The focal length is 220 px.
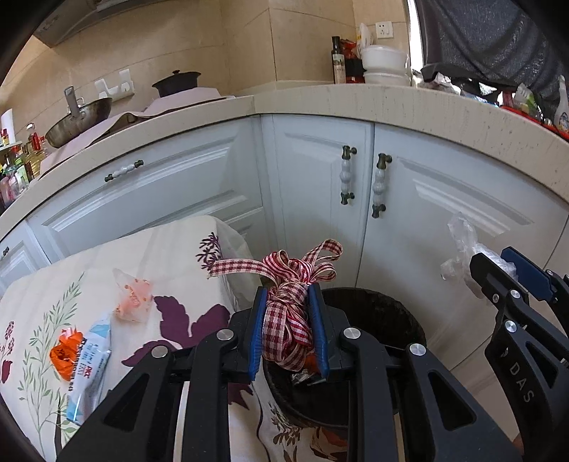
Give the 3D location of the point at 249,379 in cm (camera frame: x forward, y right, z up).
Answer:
(6.4, -1.3, -4.9)

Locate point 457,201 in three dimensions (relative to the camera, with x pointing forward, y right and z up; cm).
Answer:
(23.7, 24.2, 5.3)

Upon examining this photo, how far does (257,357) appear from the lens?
0.246 feet

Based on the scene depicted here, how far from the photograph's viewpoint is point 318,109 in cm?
35.9

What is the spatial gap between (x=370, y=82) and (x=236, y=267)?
801 millimetres

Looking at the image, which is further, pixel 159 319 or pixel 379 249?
pixel 379 249

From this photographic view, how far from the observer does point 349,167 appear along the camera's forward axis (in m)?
0.365

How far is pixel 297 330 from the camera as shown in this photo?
0.095 m

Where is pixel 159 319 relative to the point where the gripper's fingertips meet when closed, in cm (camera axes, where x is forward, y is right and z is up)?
(4.0, -12.1, -4.2)

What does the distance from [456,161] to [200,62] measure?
115.8 centimetres

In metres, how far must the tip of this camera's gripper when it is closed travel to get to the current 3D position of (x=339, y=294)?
0.304

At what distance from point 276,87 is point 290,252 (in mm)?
597

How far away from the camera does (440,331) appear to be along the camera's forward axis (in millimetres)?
327

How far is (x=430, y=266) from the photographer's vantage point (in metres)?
0.317

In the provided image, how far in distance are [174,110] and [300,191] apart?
426 millimetres

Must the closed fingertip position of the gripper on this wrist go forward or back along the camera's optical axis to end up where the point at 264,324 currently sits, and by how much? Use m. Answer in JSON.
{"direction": "back", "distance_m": 0.036}

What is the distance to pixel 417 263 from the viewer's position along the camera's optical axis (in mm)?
341

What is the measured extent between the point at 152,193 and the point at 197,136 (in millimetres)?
201

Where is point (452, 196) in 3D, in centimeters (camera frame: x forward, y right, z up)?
(24.2, 23.6, 6.1)

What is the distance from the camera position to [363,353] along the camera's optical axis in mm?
64

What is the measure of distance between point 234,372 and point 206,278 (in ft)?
0.539

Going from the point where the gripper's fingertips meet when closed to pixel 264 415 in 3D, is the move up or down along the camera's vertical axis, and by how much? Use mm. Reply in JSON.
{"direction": "down", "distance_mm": 113}

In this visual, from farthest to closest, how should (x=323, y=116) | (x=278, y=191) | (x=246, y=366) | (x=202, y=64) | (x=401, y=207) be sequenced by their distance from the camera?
(x=202, y=64), (x=278, y=191), (x=323, y=116), (x=401, y=207), (x=246, y=366)

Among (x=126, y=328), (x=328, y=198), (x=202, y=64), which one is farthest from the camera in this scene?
(x=202, y=64)

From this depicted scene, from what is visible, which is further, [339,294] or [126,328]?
[339,294]

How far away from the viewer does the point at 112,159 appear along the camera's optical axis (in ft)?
1.292
